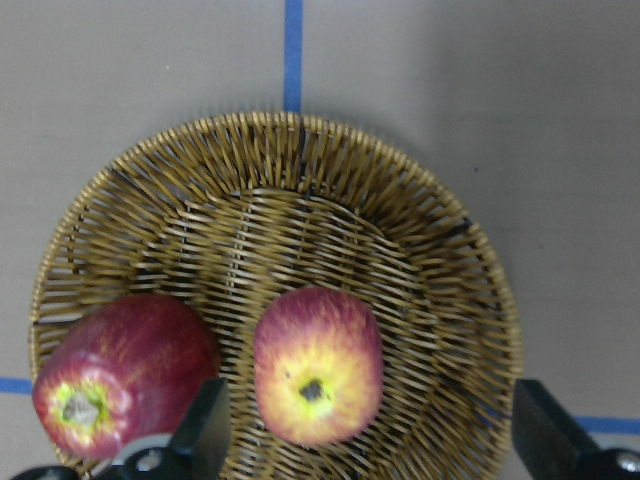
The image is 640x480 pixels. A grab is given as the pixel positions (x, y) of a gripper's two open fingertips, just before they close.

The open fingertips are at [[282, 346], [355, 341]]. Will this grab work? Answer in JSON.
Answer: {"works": false, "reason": "too_narrow"}

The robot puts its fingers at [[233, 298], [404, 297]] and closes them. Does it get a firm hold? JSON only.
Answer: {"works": false, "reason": "slips"}

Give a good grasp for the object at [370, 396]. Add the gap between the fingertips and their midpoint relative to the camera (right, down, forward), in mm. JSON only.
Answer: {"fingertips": [[238, 354], [401, 352]], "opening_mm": 85, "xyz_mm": [-5, 60, 244]}

